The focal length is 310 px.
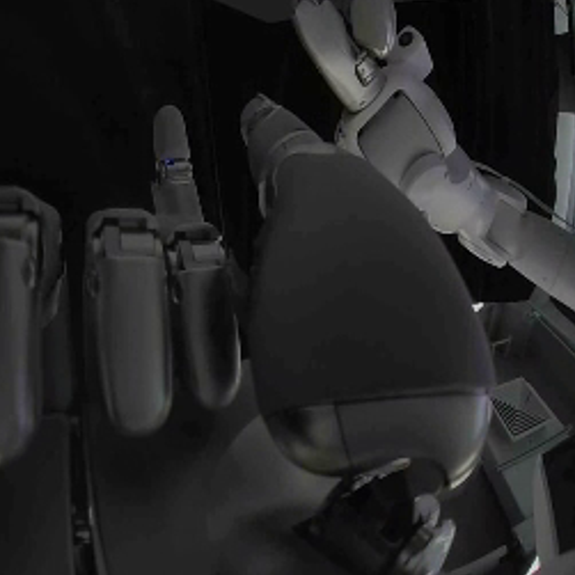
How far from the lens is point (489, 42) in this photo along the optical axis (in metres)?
1.10

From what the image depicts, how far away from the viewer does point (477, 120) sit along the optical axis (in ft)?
4.07

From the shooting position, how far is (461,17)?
3.635ft

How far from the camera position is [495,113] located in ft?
3.92

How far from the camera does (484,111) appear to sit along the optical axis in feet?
3.98

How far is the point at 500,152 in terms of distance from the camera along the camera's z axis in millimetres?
1243
